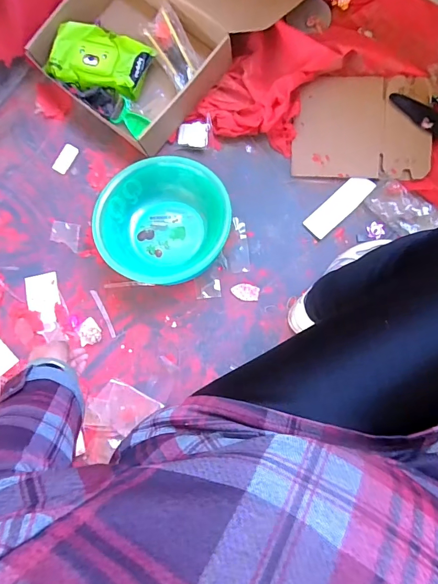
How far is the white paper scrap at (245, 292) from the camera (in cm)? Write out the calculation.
Opposite edges: (230, 289), (259, 295)
Real size ≈ 5.8 cm
Apparent size = √((259 − 230)² + (295 − 289)²) = 30 px
Focal length ≈ 390 px
Distance from the camera = focal length × real size ÷ apparent size = 390 × 5.8 ÷ 30 = 75.4 cm
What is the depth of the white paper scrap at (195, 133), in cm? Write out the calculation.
Opposite edges: (177, 135), (208, 135)
Real size ≈ 6.5 cm
Apparent size = 208 − 177 = 31 px
Distance from the camera = focal length × real size ÷ apparent size = 390 × 6.5 ÷ 31 = 81.8 cm
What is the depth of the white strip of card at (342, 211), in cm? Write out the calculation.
Opposite edges: (310, 233), (368, 179)
Real size ≈ 15.5 cm
Apparent size = √((368 − 310)² + (233 − 179)²) = 79 px
Distance from the camera = focal length × real size ÷ apparent size = 390 × 15.5 ÷ 79 = 76.5 cm
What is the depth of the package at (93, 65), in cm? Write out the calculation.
Opposite edges: (52, 44), (145, 78)
Real size ≈ 20.6 cm
Apparent size = √((145 − 52)² + (78 − 44)²) = 99 px
Distance from the camera = focal length × real size ÷ apparent size = 390 × 20.6 ÷ 99 = 81.2 cm
